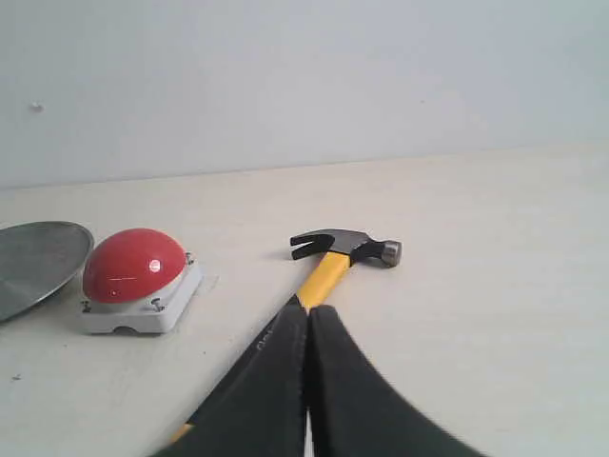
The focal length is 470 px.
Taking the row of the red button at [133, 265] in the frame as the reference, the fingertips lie below it.
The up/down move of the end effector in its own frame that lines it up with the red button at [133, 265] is 4.5in down.
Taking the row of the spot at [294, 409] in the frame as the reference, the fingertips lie above it.
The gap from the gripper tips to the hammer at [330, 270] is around 12.5in.
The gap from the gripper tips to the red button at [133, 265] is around 12.9in.
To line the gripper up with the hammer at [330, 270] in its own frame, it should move 1.1in right and 5.1in down.
